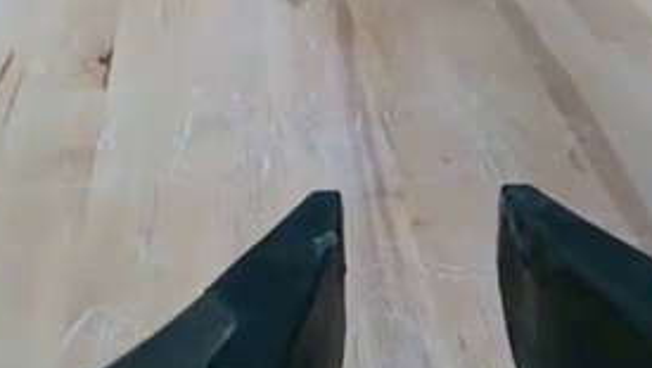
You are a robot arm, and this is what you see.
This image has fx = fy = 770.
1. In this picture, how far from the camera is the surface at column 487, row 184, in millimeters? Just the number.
334
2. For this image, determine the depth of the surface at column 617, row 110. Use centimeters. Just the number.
37
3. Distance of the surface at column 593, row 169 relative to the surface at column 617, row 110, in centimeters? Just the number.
5
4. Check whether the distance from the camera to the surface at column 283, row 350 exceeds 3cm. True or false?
True.
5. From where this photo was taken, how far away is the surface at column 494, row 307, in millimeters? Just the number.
286
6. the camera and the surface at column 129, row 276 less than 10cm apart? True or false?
False.
